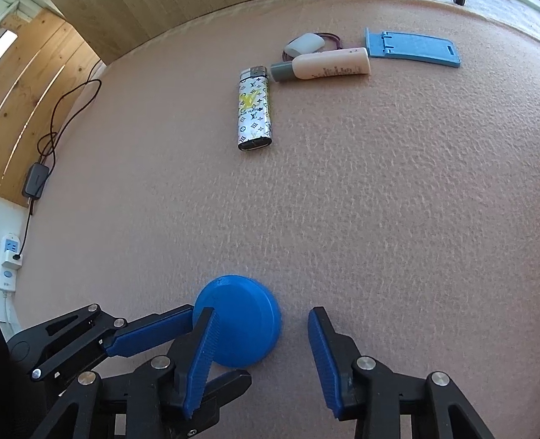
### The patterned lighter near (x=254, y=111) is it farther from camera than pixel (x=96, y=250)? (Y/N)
N

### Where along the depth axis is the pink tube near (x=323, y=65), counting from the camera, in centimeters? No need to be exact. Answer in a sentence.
In camera coordinates, the pink tube near (x=323, y=65) has a depth of 15 cm.

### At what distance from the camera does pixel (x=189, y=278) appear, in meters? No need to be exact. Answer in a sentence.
Looking through the camera, pixel (x=189, y=278) is about 0.15 m away.

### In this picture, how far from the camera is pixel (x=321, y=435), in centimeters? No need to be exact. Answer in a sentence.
The distance between the lens and pixel (x=321, y=435) is 10 cm.

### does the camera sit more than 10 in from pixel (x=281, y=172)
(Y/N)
N

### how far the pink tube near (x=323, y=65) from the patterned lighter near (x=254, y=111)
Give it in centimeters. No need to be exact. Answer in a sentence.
The direct distance between the pink tube near (x=323, y=65) and the patterned lighter near (x=254, y=111) works out to 6 cm.

